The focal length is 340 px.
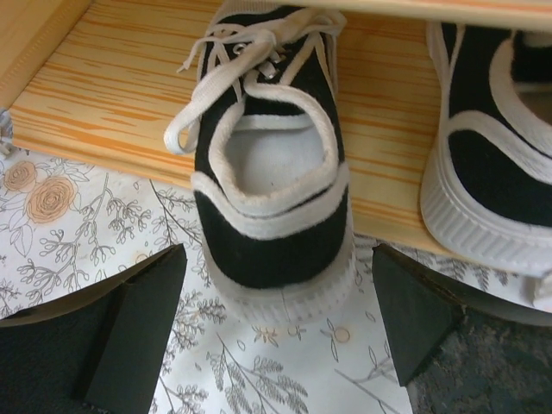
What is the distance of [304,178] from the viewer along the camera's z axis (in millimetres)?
113

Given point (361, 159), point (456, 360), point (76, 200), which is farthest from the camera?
point (76, 200)

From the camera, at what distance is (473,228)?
151 mm

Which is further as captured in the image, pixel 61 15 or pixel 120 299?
pixel 61 15

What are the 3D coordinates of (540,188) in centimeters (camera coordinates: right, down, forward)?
(9.8, -0.8, 12.5)

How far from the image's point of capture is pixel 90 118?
0.847ft

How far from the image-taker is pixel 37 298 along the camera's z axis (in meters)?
0.22

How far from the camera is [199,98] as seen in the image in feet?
0.49

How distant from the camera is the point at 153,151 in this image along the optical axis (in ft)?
0.78

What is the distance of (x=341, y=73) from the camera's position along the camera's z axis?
0.25 meters

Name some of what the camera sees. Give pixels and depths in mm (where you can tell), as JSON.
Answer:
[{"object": "black shoe", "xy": [272, 198], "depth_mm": 108}, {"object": "loose lace", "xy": [194, 112]}]

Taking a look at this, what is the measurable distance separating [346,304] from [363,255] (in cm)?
3.1

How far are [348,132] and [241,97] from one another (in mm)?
91

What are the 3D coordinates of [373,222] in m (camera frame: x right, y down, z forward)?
(0.056, 0.007, 0.198)

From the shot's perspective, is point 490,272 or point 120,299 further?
point 490,272

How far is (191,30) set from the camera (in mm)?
287

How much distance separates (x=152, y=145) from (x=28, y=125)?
0.11 meters

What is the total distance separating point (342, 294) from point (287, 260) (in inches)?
1.66
